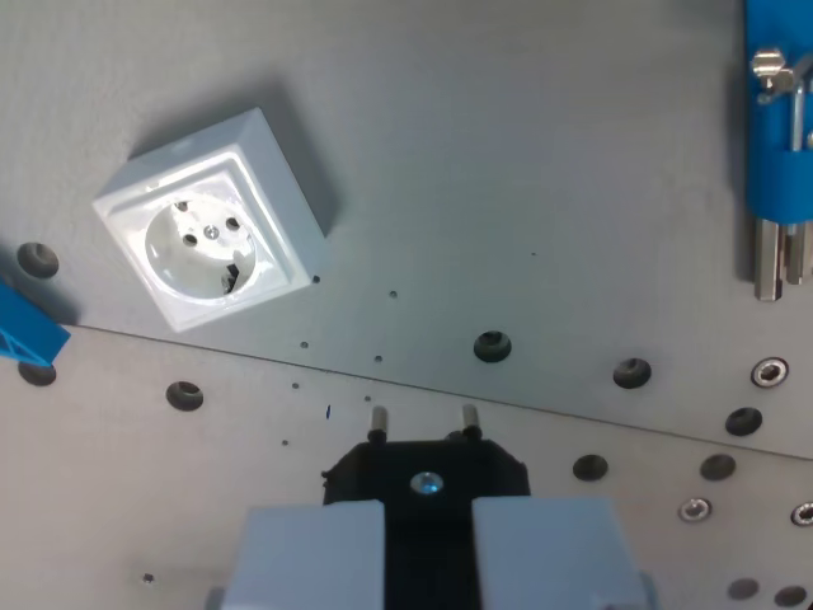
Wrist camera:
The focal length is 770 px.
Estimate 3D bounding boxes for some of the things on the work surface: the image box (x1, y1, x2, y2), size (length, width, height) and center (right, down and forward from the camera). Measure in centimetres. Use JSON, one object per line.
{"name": "white power socket", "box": [94, 109, 326, 332], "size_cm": [6.3, 6.2, 5.3], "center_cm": [-7.5, -3.6, 31.0]}

